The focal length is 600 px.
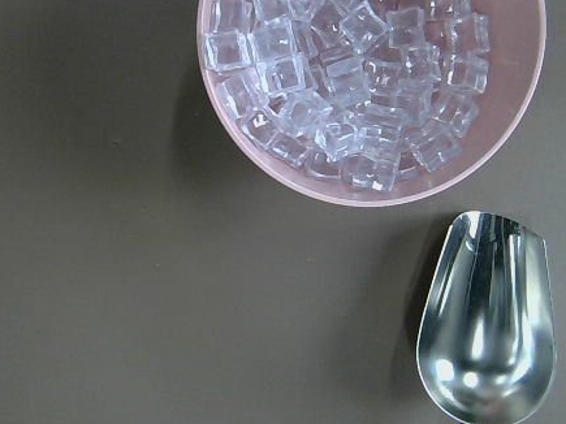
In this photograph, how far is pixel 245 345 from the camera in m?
0.455

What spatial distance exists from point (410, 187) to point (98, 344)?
25.7 centimetres

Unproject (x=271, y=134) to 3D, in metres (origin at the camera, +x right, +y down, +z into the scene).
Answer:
(-0.007, -0.048, 0.373)

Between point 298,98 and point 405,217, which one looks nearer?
point 298,98

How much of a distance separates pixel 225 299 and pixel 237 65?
0.182 metres

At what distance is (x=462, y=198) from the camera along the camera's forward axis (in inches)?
17.89

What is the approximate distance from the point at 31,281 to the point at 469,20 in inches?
14.07

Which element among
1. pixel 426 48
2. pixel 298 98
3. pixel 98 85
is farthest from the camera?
pixel 98 85

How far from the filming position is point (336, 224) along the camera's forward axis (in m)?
0.451

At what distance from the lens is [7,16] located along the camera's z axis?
16.63 inches

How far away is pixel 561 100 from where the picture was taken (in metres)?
0.452

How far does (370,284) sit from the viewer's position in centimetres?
45.6

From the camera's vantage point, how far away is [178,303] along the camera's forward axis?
17.66 inches

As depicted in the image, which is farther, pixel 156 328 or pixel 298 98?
pixel 156 328

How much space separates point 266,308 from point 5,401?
208 mm

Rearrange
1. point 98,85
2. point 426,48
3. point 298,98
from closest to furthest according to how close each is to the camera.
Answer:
1. point 298,98
2. point 426,48
3. point 98,85

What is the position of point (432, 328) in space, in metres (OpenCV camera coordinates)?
(0.105, 0.082, 0.431)

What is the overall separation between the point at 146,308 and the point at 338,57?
0.750 ft

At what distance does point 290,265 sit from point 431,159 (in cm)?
13.5

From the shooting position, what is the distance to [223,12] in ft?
1.149

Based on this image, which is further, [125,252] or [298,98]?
[125,252]

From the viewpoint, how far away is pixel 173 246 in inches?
17.50

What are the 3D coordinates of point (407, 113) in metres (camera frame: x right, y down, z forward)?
(0.079, -0.063, 0.386)
